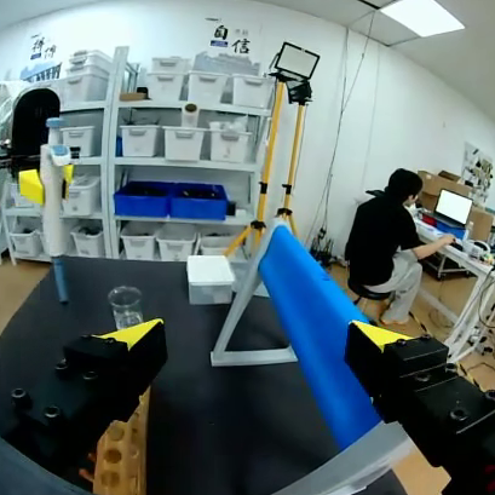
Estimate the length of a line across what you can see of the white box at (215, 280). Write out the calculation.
Real size ≈ 10.4 cm
Edge pixels: (188, 280), (234, 280)
Size in the image = 234 - 188 = 46 px
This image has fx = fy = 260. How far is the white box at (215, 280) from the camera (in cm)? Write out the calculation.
Depth = focal length · real size / size in the image = 260 · 10.4 / 46 = 58.8 cm
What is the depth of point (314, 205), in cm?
260.7
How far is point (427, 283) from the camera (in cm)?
241.2
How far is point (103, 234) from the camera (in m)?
1.80
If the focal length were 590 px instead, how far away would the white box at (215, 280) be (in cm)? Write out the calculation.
Depth = focal length · real size / size in the image = 590 · 10.4 / 46 = 133.4 cm
